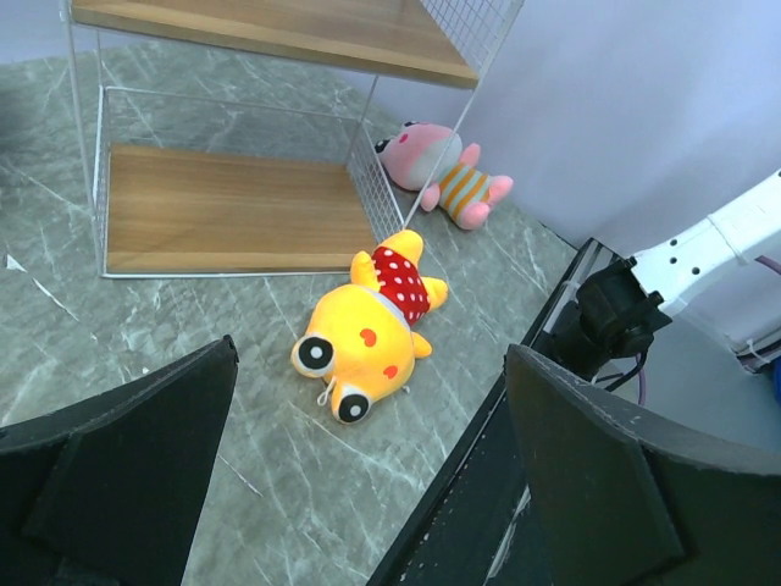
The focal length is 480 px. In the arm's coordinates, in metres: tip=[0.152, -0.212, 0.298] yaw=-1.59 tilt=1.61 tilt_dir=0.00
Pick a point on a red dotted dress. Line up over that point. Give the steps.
Red dotted dress: pixel (399, 280)
Spot straight below the gripper: (248, 562)
Offset right in the picture ≈ 0.092 m
Offset up in the picture ≈ 0.257 m
Picture right, in the arm's axes = (cos(yaw), sin(yaw)) = (cos(-1.59), sin(-1.59)) = (-0.019, -1.000)
Picture up, in the arm's axes = (-sin(yaw), cos(yaw)) = (1.000, -0.019)
Move = offset right × picture right + offset up × picture up = 0.092 × (-0.019, -1.000) + 0.257 × (1.000, -0.019) = (0.255, -0.097) m
Target = tip + move = (0.152, -0.212) + (0.255, -0.097) = (0.407, -0.309) m
Length of the move = √(0.255² + (-0.097)²) = 0.273 m
Lined up to begin with (within 0.02 m)? 0.273 ≥ 0.02, so no
